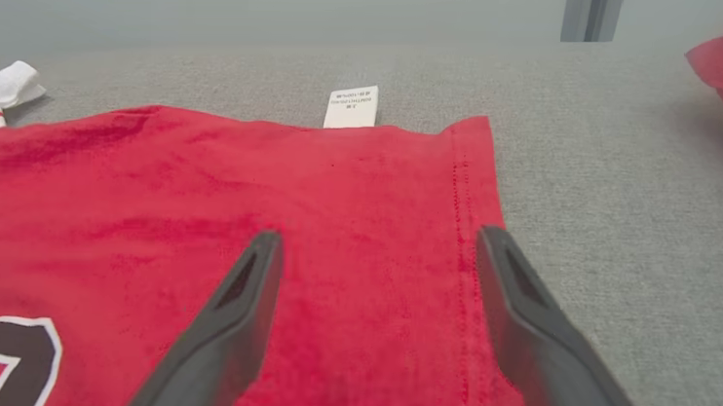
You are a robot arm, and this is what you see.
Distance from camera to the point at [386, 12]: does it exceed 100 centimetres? nope
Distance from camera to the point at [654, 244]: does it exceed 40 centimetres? nope
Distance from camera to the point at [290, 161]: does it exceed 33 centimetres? nope
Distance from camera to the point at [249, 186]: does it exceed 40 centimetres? nope
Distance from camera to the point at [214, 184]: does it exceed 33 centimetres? nope
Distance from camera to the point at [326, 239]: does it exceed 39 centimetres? nope
